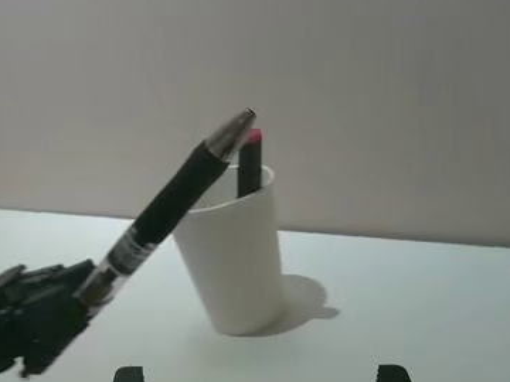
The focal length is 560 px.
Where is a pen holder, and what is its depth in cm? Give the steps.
Position in the image: (227, 239)
Endpoints: (183, 255), (278, 247)
Size in the image = sqrt((278 - 183)**2 + (255 - 247)**2) = 95 px
True size ~ 6.8 cm
Depth = focal length * true size / size in the image = 560 * 6.8 / 95 = 40.1 cm
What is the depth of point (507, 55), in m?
0.385
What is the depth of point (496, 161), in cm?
42.7
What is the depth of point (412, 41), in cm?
41.8
